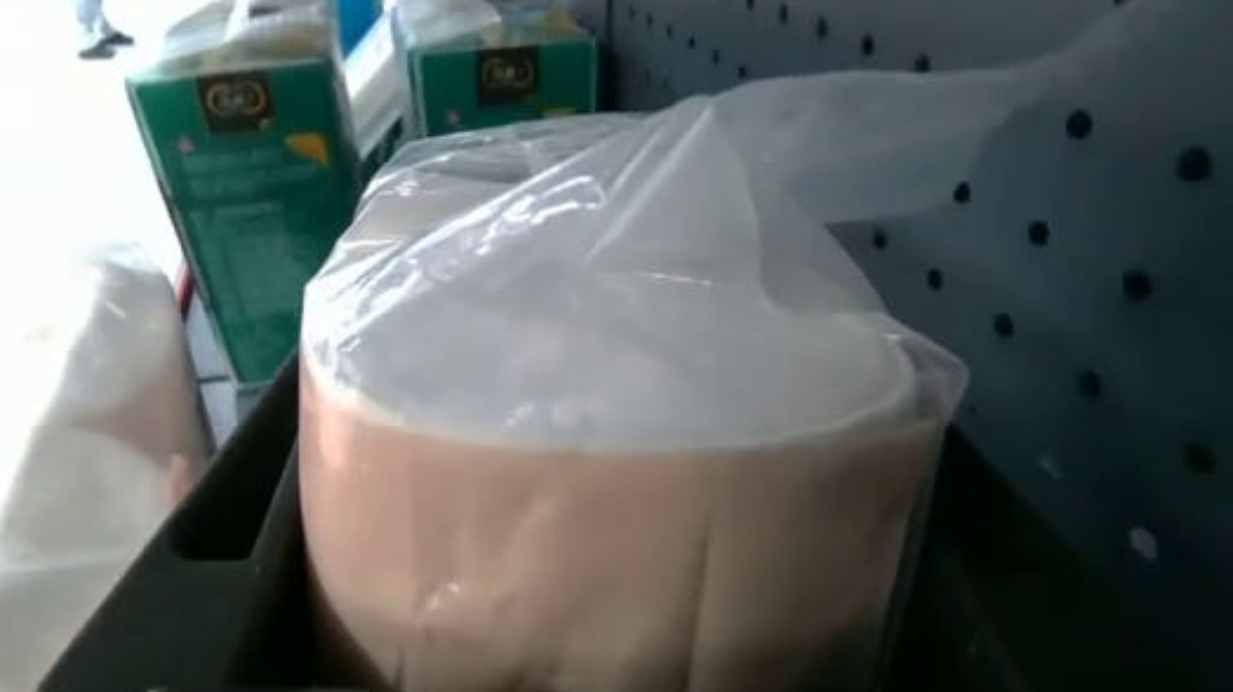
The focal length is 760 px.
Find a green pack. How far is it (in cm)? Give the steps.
Location: (502, 76)
Endpoints: (407, 73), (595, 44)
Span in pixels = √((595 − 407)² + (73 − 44)²) = 190 px
Real span ≈ 10.4 cm
Distance = focal length × real span / span in pixels = 760 × 10.4 / 190 = 41.6 cm
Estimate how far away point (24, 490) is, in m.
0.15
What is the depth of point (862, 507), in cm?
7.4
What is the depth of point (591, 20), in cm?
48.2
